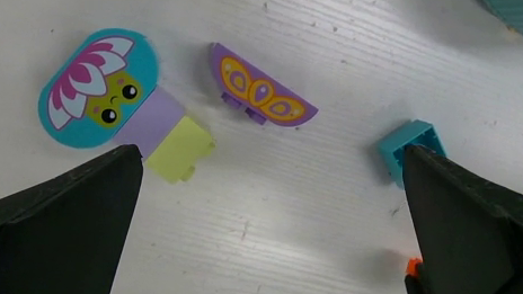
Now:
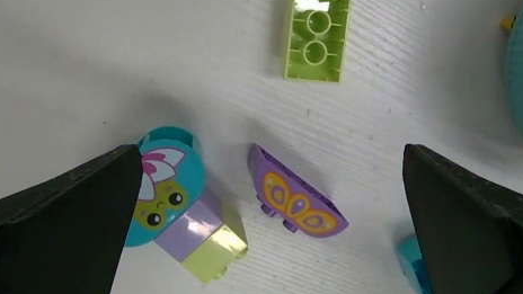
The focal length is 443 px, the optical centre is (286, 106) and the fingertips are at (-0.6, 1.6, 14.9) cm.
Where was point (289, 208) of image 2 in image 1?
[252, 96]
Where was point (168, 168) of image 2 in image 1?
[117, 58]
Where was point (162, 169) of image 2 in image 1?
[111, 60]
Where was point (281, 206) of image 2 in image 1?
[243, 94]
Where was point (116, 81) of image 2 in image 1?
out of view
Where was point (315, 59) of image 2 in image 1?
out of view
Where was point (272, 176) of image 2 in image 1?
[229, 61]
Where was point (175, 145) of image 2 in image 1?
[122, 34]
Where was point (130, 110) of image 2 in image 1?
[77, 16]
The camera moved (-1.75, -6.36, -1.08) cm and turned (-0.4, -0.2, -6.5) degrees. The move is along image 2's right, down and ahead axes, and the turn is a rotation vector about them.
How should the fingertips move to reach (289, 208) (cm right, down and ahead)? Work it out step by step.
In image 1: (252, 96)
Lens distortion: small
Without the rotation = (252, 96) rotated by (0.4, 0.2, 6.5) degrees = (255, 89)
Shift in y = 89 - 208 = -119 px
Pixels from centre = 89 - 106 = -17 px
Depth = (focal length * move down - pixels from centre * move ahead) / shift = (443 * (-6.36) - (-17) * (-1.08)) / (-119) = (-2817.48 - 18.36) / (-119) = -2835.84 / (-119) = 23.8 cm
Right of the camera = (x - centre x) * depth / focal length = (289 - 286) * 23.8 / 443 = 0.2 cm
Down from the camera = (y - centre y) * depth / focal length = (208 - 106) * 23.8 / 443 = 5.5 cm
Offset = (right, down, depth) - fingertips = (0.2, 5.5, 23.8) - (-0.6, 1.6, 14.9) = (0.8, 3.9, 8.9) cm
Between the fingers? no
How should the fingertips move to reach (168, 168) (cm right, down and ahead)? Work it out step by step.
In image 1: (117, 58)
Lens distortion: small
Without the rotation = (117, 58) rotated by (0.4, 0.2, 6.5) degrees = (125, 36)
Shift in y = 36 - 168 = -132 px
Pixels from centre = 36 - 106 = -70 px
Depth = (focal length * move down - pixels from centre * move ahead) / shift = (443 * (-6.36) - (-70) * (-1.08)) / (-132) = (-2817.48 - 75.6) / (-132) = -2893.08 / (-132) = 21.9 cm
Right of the camera = (x - centre x) * depth / focal length = (168 - 286) * 21.9 / 443 = -5.8 cm
Down from the camera = (y - centre y) * depth / focal length = (168 - 106) * 21.9 / 443 = 3.1 cm
Offset = (right, down, depth) - fingertips = (-5.8, 3.1, 21.9) - (-0.6, 1.6, 14.9) = (-5.2, 1.5, 7.0) cm
Between the fingers? no
